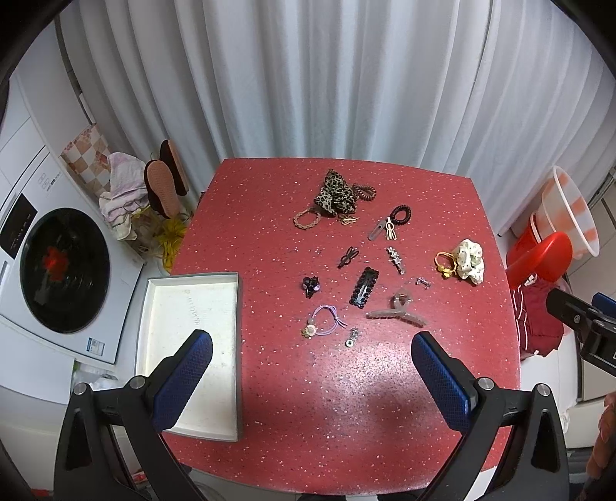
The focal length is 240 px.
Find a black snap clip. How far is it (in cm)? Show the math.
Pixel: (364, 287)
Opposite edges: (355, 306), (373, 268)
Apparent span = √((373 − 355)² + (306 − 268)²) = 42 px
Physical span ≈ 7.9 cm
Distance from the camera = focal length × physical span ÷ apparent span = 240 × 7.9 ÷ 42 = 45.1 cm
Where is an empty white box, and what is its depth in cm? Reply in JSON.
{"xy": [199, 308], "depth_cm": 41.2}
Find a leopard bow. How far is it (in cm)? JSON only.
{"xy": [334, 194], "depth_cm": 50.0}
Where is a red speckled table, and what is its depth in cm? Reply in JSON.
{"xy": [308, 385], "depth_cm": 34.8}
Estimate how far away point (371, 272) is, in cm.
43.7
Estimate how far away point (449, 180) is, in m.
0.580
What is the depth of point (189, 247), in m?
0.488
